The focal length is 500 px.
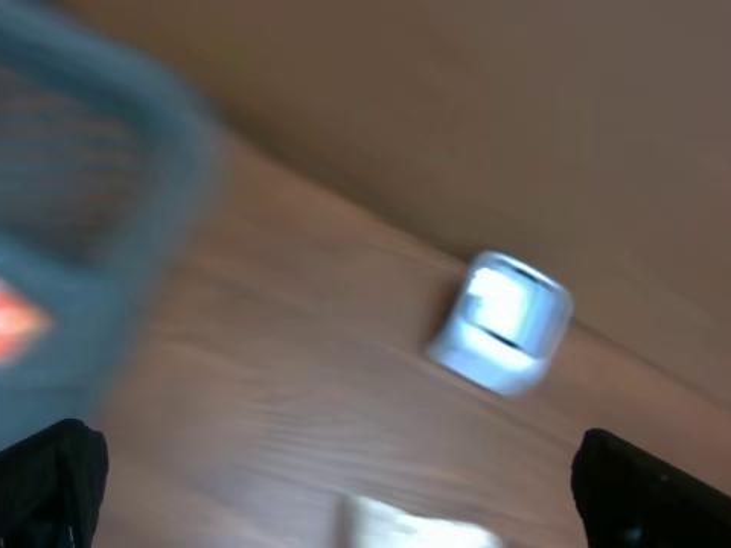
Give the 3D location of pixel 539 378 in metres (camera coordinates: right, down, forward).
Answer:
(0.209, 0.126, 0.609)

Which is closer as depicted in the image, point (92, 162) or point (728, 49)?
point (728, 49)

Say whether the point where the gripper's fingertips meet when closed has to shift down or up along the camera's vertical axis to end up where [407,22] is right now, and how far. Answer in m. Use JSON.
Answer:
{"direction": "up", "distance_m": 0.260}

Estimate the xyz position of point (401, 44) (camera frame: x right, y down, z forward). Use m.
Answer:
(0.033, -0.214, 0.463)

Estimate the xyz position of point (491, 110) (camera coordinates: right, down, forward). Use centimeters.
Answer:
(12.0, -15.7, 48.2)

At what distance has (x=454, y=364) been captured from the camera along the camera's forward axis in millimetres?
554

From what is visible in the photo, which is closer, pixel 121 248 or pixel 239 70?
pixel 121 248

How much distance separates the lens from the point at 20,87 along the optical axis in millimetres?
526

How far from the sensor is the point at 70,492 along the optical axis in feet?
0.280

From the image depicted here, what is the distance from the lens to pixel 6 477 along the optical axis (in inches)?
2.69

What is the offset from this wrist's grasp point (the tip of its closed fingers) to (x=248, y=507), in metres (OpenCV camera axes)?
(-0.097, 0.174, 0.337)

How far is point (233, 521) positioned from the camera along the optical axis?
16.63 inches

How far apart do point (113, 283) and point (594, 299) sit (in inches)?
21.61

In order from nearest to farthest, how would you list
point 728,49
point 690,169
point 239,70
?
point 728,49, point 690,169, point 239,70

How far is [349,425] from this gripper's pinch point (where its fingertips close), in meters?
0.421

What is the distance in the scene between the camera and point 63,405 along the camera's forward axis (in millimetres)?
389

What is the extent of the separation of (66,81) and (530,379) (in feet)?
1.803

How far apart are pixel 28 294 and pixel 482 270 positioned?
1.453ft

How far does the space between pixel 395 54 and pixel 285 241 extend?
0.759 feet

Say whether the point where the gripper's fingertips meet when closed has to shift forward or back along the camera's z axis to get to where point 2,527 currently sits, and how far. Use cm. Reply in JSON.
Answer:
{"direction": "back", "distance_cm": 2.6}

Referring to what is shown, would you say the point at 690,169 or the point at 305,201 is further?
the point at 305,201

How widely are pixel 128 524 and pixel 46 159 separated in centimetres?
36.7

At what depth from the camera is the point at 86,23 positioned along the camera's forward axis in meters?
0.588

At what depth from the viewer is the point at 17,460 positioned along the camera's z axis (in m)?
0.072

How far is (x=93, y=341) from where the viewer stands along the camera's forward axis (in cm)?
42.0

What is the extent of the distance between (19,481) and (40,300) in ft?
1.371

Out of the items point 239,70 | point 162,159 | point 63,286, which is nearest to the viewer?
point 162,159
